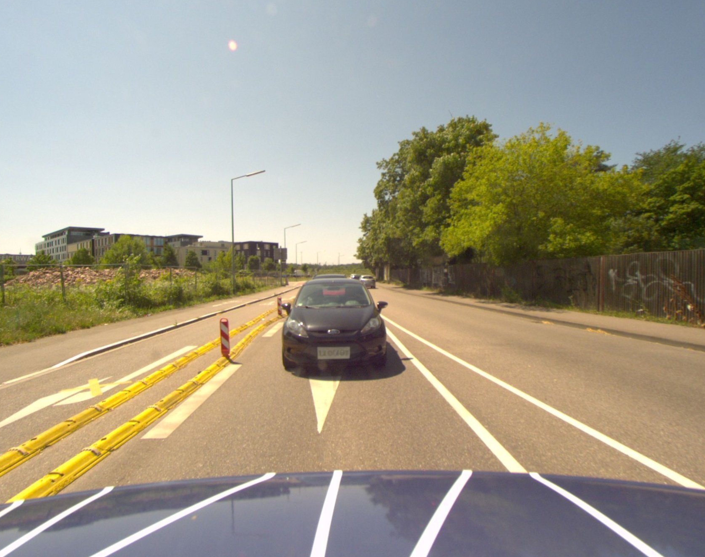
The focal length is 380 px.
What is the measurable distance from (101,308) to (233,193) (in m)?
14.4

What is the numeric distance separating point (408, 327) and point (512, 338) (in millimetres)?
3087

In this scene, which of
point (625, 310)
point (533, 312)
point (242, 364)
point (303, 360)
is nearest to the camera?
point (303, 360)

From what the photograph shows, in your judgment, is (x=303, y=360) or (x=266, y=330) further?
(x=266, y=330)

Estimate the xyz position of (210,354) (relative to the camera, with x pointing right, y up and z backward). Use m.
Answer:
(-3.03, -1.60, -8.00)

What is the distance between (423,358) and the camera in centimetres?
743

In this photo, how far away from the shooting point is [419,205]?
1073 inches

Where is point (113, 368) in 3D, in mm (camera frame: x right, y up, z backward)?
(-4582, -1710, -7122)

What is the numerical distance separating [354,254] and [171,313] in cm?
5421

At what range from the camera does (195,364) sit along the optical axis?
7.11 meters

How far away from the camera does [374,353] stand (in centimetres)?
557

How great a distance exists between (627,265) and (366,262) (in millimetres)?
59255

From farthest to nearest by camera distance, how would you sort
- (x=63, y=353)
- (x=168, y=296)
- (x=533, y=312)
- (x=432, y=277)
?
(x=432, y=277) → (x=168, y=296) → (x=533, y=312) → (x=63, y=353)

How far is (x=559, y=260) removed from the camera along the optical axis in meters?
16.2

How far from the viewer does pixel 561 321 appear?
42.6 feet

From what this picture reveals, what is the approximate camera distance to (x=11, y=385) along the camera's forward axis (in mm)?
5936

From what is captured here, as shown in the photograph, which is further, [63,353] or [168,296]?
[168,296]

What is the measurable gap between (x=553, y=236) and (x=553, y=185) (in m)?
2.54

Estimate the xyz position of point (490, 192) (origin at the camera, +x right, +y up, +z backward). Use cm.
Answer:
(623, 388, -1763)

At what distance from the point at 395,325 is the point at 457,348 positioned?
390 centimetres

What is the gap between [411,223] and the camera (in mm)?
30143

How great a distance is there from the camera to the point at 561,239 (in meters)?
15.9

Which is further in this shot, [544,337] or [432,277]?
[432,277]
